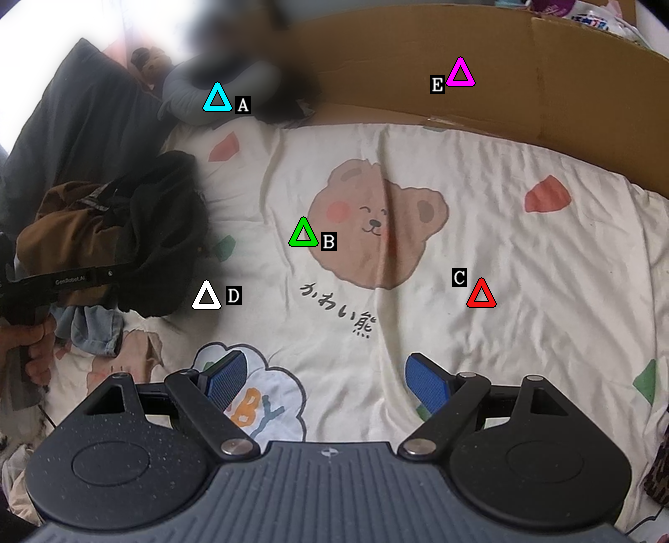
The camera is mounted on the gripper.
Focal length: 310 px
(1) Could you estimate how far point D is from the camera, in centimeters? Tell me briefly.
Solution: It's roughly 40.4 centimeters from the lens.
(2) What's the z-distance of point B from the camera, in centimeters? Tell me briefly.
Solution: Maybe 40.1 centimeters.
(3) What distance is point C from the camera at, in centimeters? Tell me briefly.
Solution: Looks like 28.0 centimeters.
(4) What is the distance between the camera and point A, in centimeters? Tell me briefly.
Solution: Roughly 54.4 centimeters from the viewpoint.
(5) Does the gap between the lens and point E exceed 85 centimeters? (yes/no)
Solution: no
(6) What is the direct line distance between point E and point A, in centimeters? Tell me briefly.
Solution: Around 48.0 centimeters.
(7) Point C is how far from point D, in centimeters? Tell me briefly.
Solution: 34.2 centimeters
